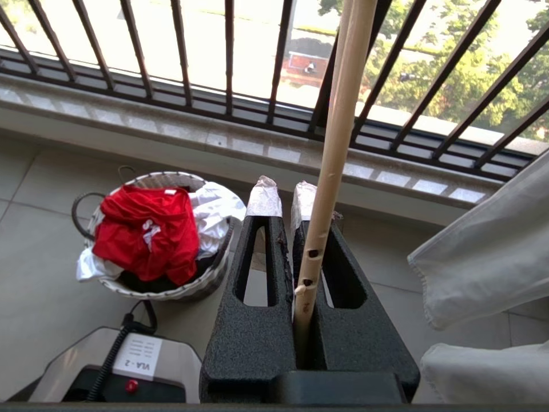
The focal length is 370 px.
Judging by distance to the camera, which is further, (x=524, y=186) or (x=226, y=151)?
(x=226, y=151)

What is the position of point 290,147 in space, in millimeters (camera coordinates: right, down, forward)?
(47, -185, 1176)

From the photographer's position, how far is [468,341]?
49.73 inches

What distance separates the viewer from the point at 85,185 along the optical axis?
53.10 inches

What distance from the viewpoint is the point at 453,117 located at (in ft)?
3.431

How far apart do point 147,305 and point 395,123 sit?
95.8cm

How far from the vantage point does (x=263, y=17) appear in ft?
2.842

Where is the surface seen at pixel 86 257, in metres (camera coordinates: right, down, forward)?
(-0.479, 0.131, 0.918)

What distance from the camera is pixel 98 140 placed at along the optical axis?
1266 mm

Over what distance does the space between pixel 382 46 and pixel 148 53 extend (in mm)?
629

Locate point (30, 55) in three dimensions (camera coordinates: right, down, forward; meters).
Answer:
(-0.740, -0.457, 1.082)

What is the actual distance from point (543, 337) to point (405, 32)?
1123mm

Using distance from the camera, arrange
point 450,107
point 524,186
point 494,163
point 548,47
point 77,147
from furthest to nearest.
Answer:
point 77,147 → point 494,163 → point 450,107 → point 548,47 → point 524,186

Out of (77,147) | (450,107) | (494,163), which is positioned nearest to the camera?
(450,107)

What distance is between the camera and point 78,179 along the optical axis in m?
1.354

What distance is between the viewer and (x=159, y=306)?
120.0 cm

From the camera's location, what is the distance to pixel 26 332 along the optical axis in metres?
1.155

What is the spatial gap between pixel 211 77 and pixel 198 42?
0.129 meters

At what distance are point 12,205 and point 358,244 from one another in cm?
126.1

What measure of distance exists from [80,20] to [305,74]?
0.605 m

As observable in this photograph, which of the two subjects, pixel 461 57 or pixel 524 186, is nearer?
pixel 524 186

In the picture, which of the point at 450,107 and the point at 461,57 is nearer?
the point at 461,57

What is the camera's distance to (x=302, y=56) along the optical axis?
971 millimetres
